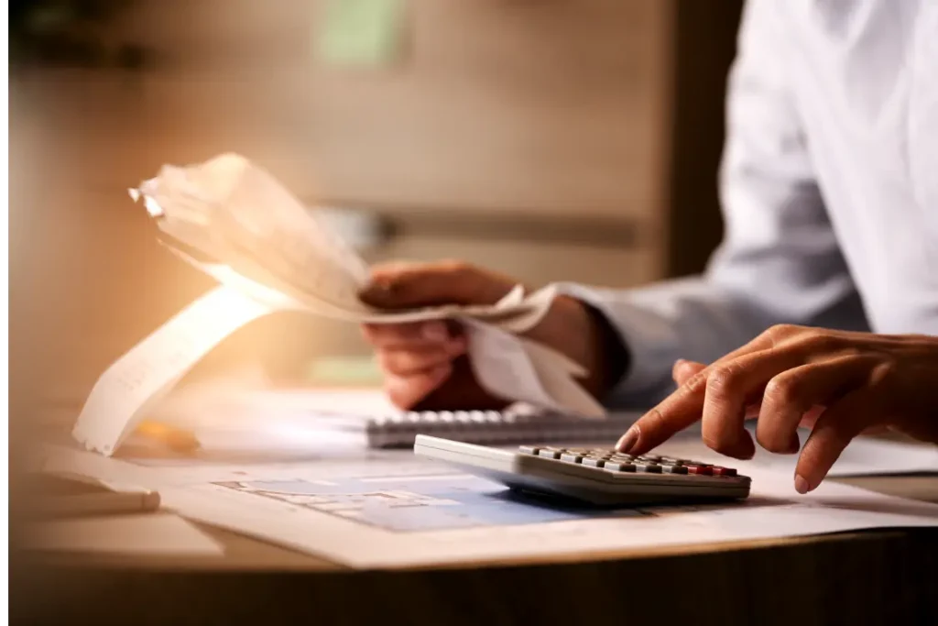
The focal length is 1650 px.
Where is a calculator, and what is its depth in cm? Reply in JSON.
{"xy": [591, 474], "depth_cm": 67.5}
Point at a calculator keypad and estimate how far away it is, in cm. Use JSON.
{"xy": [627, 461], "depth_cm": 70.0}
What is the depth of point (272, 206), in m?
0.876
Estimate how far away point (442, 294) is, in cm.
101.0
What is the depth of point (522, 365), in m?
0.928
